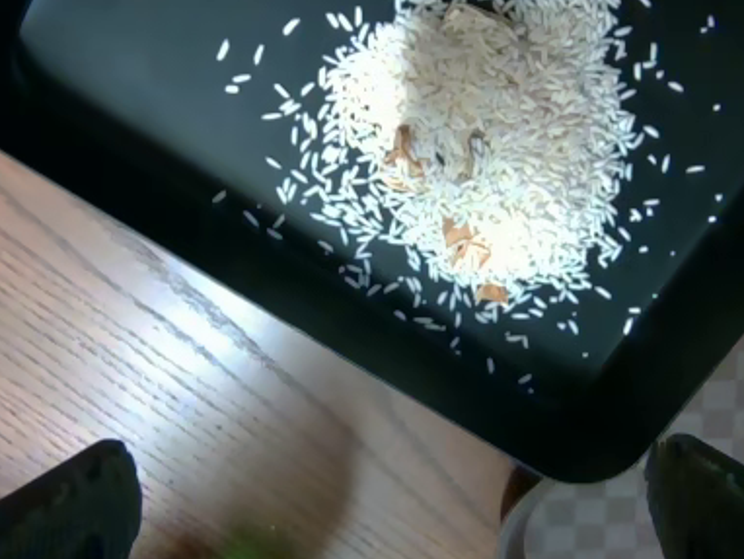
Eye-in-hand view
**Question:** Report the horizontal and vertical correction that brings the gripper in line with the black tray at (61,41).
**Answer:** left: 115mm; up: 40mm

**Question:** From the fingertips, how far forward (along the gripper axis) is the black tray?
**Answer:** ~159mm

